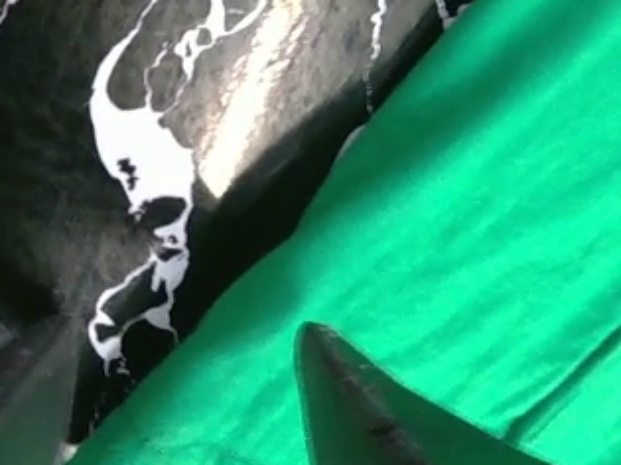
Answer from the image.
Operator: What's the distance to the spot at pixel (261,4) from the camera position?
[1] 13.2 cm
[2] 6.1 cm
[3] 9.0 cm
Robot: 1
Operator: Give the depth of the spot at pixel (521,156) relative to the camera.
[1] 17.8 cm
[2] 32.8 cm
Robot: 1
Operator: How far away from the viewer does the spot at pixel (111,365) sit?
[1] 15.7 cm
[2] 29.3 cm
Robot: 1
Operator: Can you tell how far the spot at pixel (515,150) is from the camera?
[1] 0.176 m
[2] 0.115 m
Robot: 1
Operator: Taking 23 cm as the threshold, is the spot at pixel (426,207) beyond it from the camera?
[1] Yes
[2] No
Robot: 2
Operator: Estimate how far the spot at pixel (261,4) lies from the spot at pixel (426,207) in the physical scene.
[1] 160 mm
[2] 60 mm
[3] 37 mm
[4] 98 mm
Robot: 2
